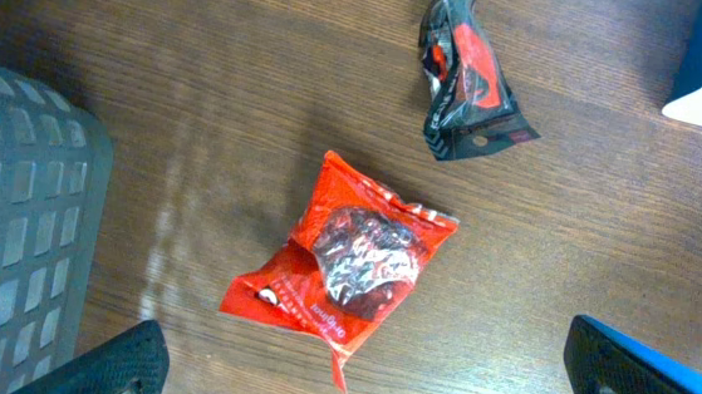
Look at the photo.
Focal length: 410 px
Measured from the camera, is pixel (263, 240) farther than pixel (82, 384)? yes
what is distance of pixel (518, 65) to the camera ~0.295 meters
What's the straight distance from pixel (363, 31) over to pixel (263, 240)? ~0.177 meters
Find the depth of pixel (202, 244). ~0.328 meters
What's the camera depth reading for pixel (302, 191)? ~0.317 meters
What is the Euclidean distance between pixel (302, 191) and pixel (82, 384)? ~0.250 meters
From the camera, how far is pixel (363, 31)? ~0.303 meters
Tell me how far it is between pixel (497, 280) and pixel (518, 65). ~0.162 meters
